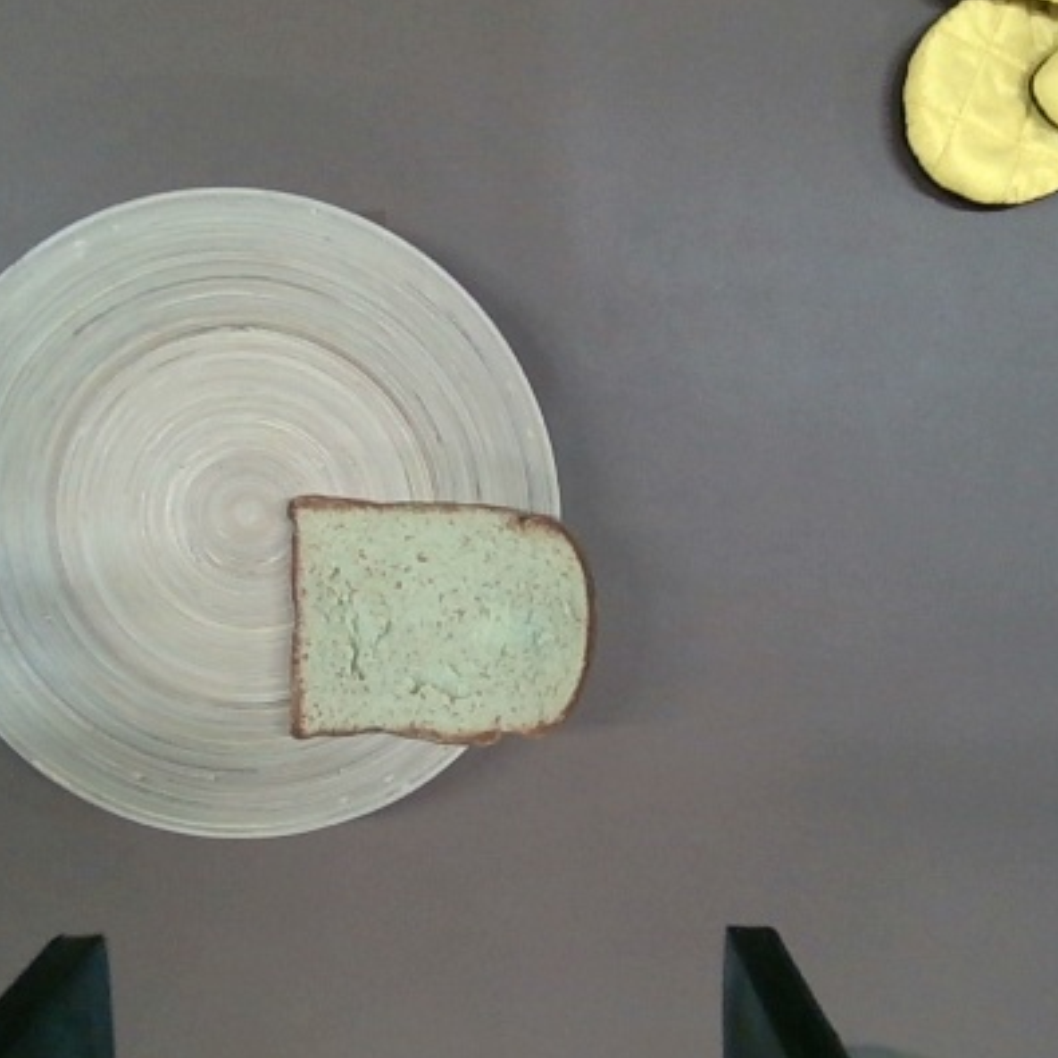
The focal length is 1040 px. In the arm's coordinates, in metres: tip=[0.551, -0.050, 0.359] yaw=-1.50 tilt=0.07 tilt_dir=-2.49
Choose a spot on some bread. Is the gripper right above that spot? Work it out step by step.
Bread: pixel (440, 612)
Where the gripper would land: (440, 596)
Gap right in the picture: about 0.001 m
Gap up in the picture: about -0.007 m
Picture right, in the arm's axes = (cos(yaw), sin(yaw)) = (cos(-1.50), sin(-1.50)) = (0.071, -0.997)
Picture up, in the arm's axes = (-sin(yaw), cos(yaw)) = (0.997, 0.071)
Move = gap right * picture right + gap up * picture up = 0.001 * (0.071, -0.997) + (-0.007) * (0.997, 0.071) = (-0.007, -0.001) m
Goal = tip + move = (0.551, -0.050) + (-0.007, -0.001) = (0.544, -0.051) m
Length of the move = sqrt((-0.007)^2 + (-0.001)^2) = 0.007 m
Lined up (within 0.02 m)? 0.007 < 0.02, so yes
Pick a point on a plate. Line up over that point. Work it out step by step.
Plate: pixel (202, 357)
Where the gripper would land: (440, 596)
Gap right in the picture: about -0.109 m
Gap up in the picture: about 0.112 m
Picture right, in the arm's axes = (cos(yaw), sin(yaw)) = (cos(-1.50), sin(-1.50)) = (0.071, -0.997)
Picture up, in the arm's axes = (-sin(yaw), cos(yaw)) = (0.997, 0.071)
Move = gap right * picture right + gap up * picture up = -0.109 * (0.071, -0.997) + 0.112 * (0.997, 0.071) = (0.104, 0.117) m
Goal = tip + move = (0.551, -0.050) + (0.104, 0.117) = (0.655, 0.067) m
Length of the move = sqrt(0.104^2 + 0.117^2) = 0.157 m
Lined up before moving (within 0.02 m)? 0.157 >= 0.02, so no
